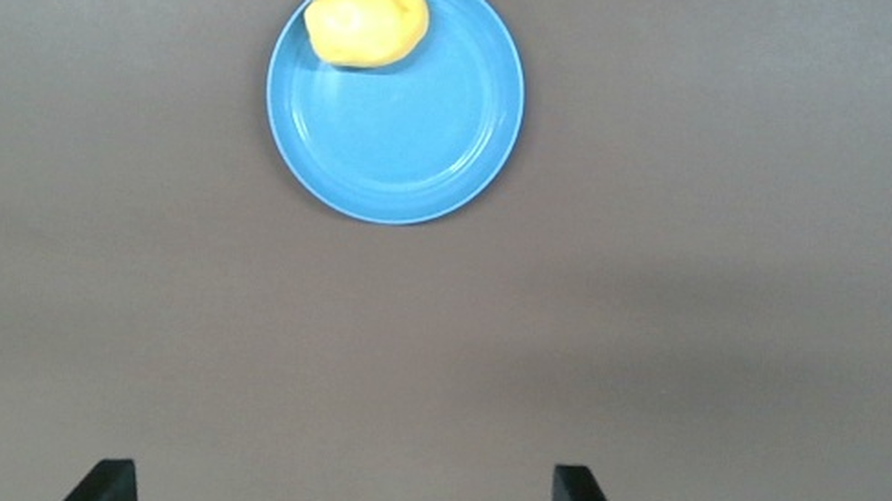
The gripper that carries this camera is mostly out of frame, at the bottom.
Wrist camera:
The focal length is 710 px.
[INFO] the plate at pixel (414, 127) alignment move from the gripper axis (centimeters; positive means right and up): 2.8, 8.7
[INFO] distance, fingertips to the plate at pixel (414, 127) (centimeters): 42.4
